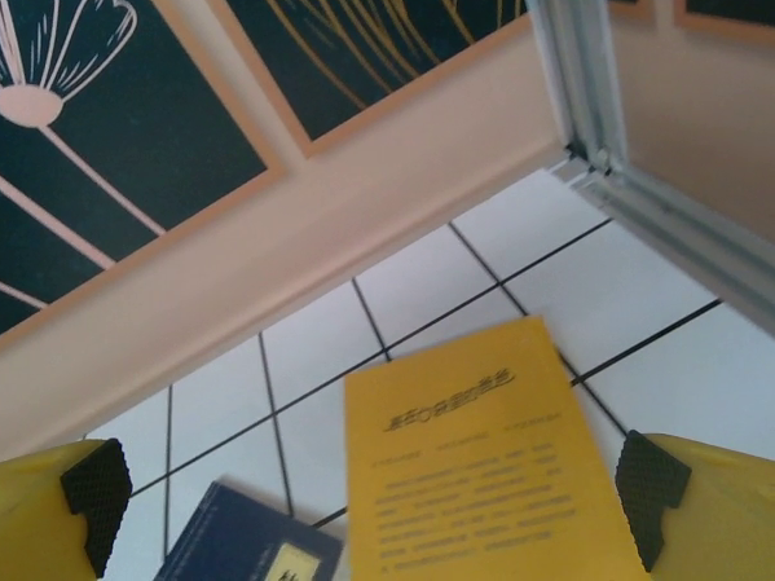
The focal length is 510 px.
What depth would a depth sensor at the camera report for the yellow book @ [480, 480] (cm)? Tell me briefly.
Approximately 27.6 centimetres.
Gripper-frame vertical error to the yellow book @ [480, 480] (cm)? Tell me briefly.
15.0 centimetres down in the tool frame.
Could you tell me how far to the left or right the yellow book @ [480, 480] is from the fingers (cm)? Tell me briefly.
About 6.3 centimetres right, I think.
